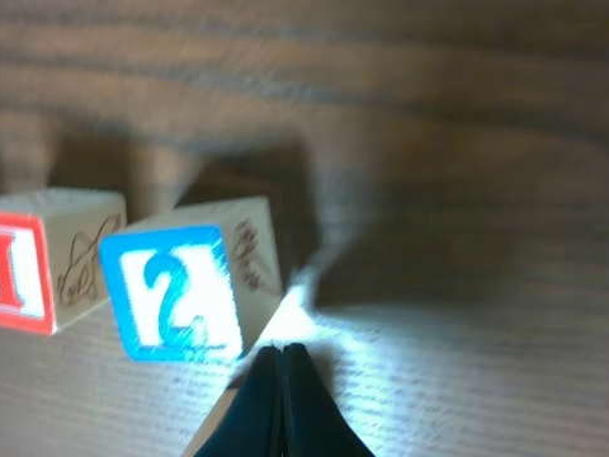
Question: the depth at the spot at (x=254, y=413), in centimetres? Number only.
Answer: 6.6

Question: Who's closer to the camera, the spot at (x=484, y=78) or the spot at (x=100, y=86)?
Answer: spot at (x=484, y=78)

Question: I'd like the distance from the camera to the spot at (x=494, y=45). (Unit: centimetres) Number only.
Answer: 8.6

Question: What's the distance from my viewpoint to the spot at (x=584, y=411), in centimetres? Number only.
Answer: 10.1

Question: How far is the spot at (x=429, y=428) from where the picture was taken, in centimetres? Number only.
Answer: 11.1

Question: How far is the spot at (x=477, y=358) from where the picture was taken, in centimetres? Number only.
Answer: 10.3

